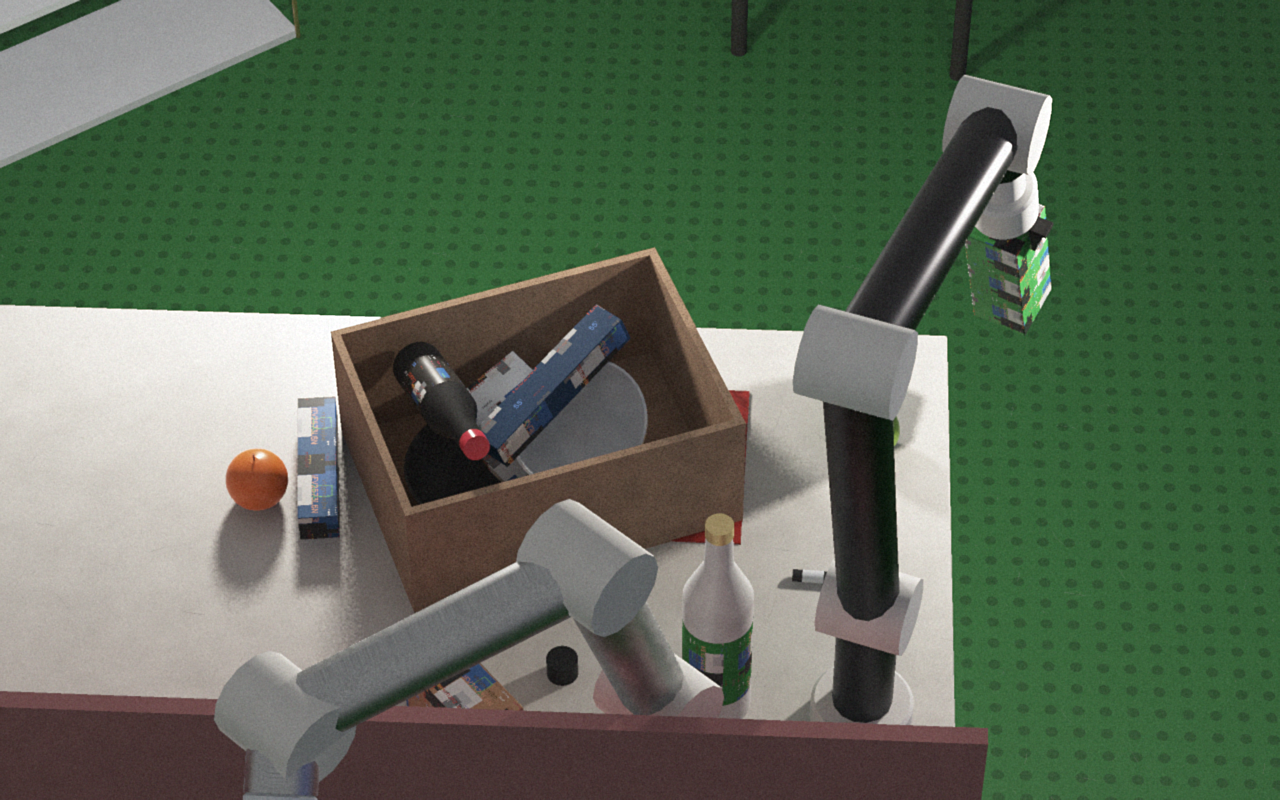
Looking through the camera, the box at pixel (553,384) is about 3.58 m away.
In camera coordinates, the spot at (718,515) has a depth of 3.29 m.
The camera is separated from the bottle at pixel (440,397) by 3.57 m.
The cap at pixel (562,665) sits 3.50 m from the camera.
